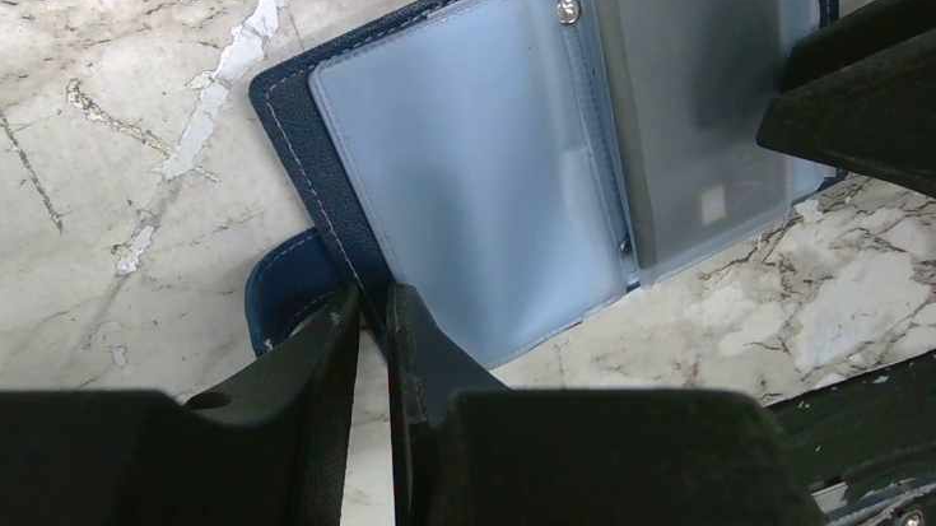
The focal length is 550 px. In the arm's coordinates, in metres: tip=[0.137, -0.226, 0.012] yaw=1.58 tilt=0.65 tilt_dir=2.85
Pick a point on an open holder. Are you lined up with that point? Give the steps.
Open holder: pixel (468, 170)
Going straight down, the gripper lands at: (370, 288)
Error right in the picture: about 0.024 m
Error up in the picture: about 0.034 m
Picture right, in the arm's axes = (cos(yaw), sin(yaw)) = (cos(1.58), sin(1.58)) = (-0.009, 1.000)
Picture up, in the arm's axes = (-sin(yaw), cos(yaw)) = (-1.000, -0.009)
Move = error right * picture right + error up * picture up = 0.024 * (-0.009, 1.000) + 0.034 * (-1.000, -0.009) = (-0.034, 0.024) m
New position = tip + move = (0.137, -0.226) + (-0.034, 0.024) = (0.103, -0.202) m
Length of the move = sqrt((-0.034)^2 + 0.024^2) = 0.042 m
Lined up (within 0.02 m)? 0.042 >= 0.02, so no
